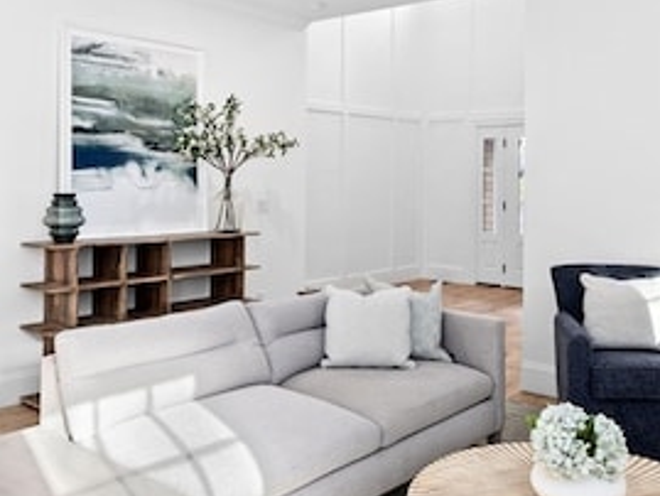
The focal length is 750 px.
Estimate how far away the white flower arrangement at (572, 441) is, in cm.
211.7
